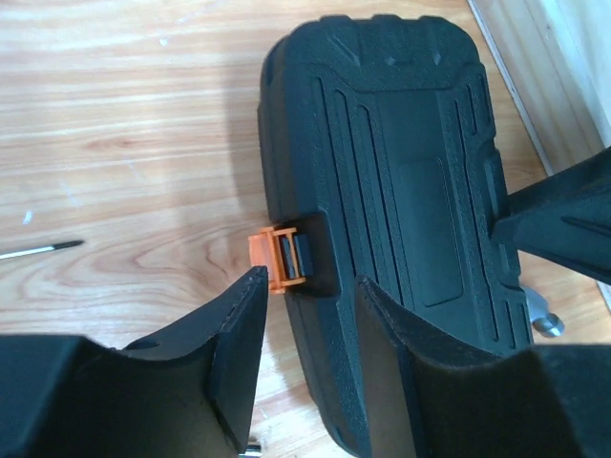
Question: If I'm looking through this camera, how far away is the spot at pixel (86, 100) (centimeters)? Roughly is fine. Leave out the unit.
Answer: 21

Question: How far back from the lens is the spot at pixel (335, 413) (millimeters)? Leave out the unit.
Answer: 198

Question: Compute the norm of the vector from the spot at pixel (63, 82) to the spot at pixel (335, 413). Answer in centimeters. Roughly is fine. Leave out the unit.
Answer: 23

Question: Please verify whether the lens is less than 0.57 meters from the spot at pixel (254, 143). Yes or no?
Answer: Yes.

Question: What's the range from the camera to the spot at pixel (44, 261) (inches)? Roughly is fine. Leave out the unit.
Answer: 8

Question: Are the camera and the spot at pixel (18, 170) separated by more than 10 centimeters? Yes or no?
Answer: Yes.

